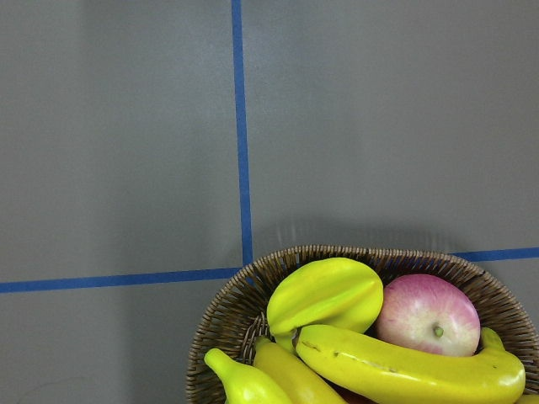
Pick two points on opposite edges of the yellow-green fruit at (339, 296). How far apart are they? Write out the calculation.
True size ≈ 9.9 cm
Edges: (266, 314), (382, 286)
Size in pixels = √((382 - 266)² + (314 - 286)²) = 119 px
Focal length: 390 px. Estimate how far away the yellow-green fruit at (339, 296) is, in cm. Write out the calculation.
Distance = focal length × true size / size in pixels = 390 × 9.9 / 119 = 32.4 cm
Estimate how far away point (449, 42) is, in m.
0.417
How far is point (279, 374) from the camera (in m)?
0.294
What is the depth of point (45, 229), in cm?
38.5
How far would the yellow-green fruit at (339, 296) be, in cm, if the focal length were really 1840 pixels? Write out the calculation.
Distance = focal length × true size / size in pixels = 1840 × 9.9 / 119 = 153.1 cm
